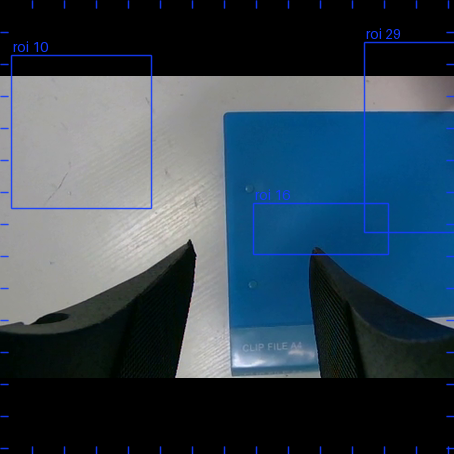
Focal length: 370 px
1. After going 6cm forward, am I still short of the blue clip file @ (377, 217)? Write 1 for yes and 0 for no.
1
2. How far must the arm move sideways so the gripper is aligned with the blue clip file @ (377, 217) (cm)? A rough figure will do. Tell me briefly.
Roughly 11cm to the right.
